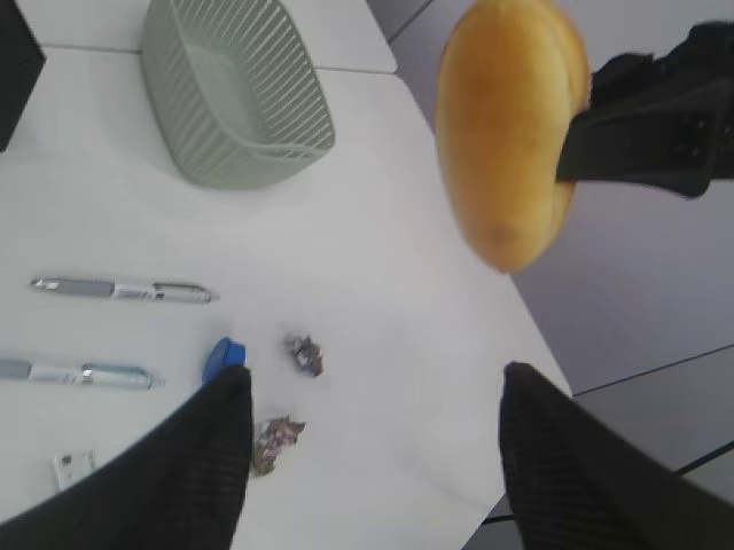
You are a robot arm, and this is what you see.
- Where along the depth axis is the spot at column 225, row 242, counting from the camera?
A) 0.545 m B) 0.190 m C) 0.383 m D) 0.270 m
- A) 0.545 m
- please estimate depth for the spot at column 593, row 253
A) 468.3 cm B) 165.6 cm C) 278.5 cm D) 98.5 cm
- D) 98.5 cm
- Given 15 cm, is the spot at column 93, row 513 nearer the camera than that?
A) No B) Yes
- B) Yes
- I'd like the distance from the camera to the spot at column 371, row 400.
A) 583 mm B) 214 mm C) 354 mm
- A) 583 mm
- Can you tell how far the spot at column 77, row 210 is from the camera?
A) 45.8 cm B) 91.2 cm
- A) 45.8 cm
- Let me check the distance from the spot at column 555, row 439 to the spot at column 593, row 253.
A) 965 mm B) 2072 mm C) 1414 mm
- A) 965 mm
